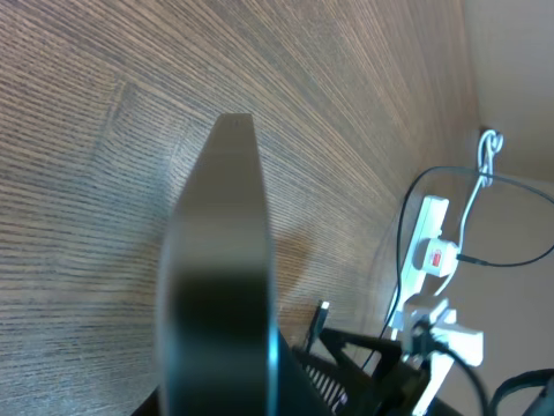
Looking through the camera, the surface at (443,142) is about 54.7 centimeters away.
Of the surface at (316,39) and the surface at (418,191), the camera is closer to the surface at (316,39).
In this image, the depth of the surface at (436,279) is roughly 77.6 centimeters.
